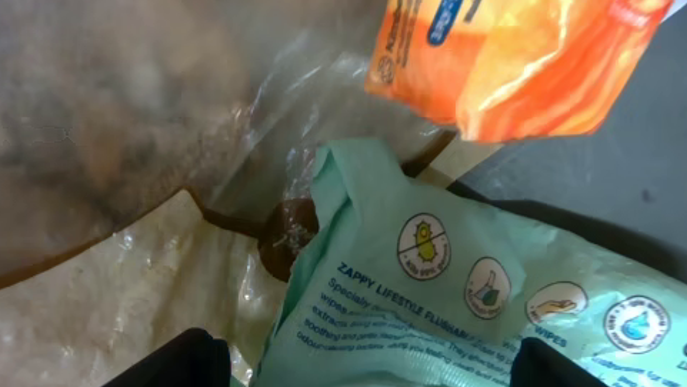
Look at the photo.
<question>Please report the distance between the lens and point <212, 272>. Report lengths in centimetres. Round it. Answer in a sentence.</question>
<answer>That's 10 cm.</answer>
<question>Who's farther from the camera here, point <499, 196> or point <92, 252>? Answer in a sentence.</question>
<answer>I think point <499, 196>.</answer>
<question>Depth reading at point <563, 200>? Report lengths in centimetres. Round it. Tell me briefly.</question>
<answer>Around 12 cm.</answer>
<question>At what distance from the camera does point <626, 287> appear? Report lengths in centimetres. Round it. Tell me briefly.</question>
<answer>Approximately 10 cm.</answer>
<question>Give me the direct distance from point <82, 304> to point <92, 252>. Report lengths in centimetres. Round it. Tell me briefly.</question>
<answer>Straight line: 1 cm.</answer>
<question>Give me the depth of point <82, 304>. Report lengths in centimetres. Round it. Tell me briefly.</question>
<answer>Roughly 9 cm from the viewpoint.</answer>
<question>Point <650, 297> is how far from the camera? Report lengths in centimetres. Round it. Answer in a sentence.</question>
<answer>Its depth is about 9 cm.</answer>
